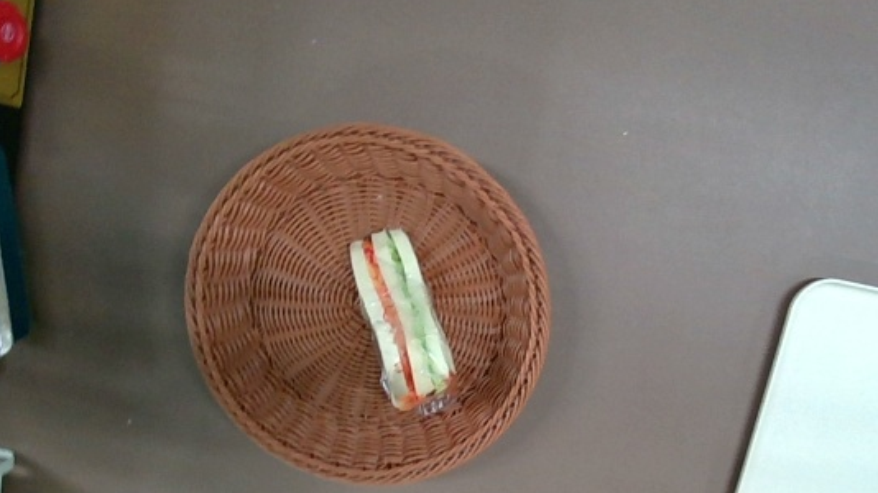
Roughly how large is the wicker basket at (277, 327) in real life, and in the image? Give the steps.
Real size ≈ 29.2 cm
Edge pixels: (186, 304), (549, 304)
Size in the image = 549 - 186 = 363 px
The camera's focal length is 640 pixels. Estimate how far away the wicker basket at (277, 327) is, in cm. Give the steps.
Distance = focal length * real size / size in the image = 640 * 29.2 / 363 = 51.5 cm
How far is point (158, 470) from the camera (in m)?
0.592
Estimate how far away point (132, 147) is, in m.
0.532
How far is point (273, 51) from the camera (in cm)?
51.8
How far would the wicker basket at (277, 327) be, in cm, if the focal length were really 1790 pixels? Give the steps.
Distance = focal length * real size / size in the image = 1790 * 29.2 / 363 = 144.0 cm
